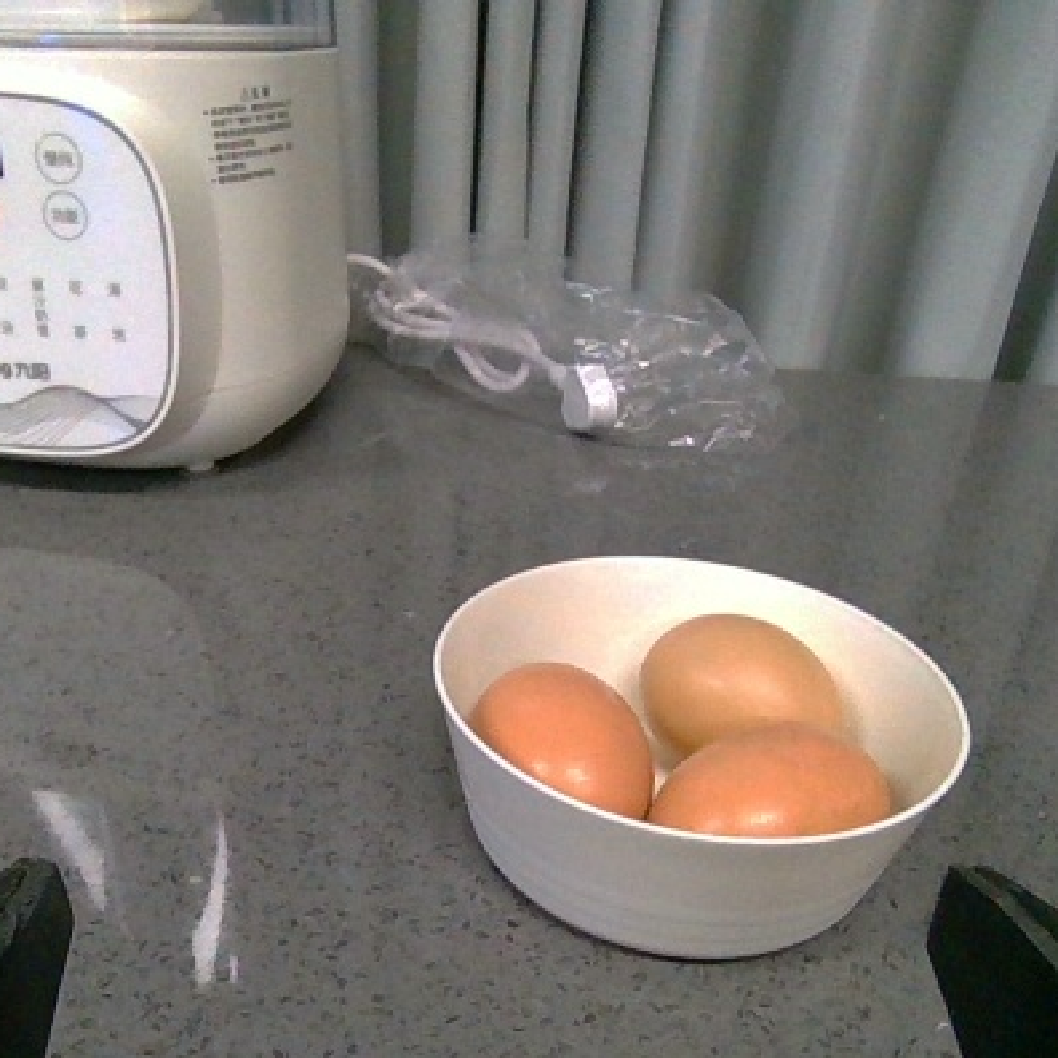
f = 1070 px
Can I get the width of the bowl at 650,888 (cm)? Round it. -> 11cm
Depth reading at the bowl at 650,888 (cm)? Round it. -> 21cm
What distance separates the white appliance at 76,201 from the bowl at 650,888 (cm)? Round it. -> 31cm
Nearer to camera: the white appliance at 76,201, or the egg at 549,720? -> the egg
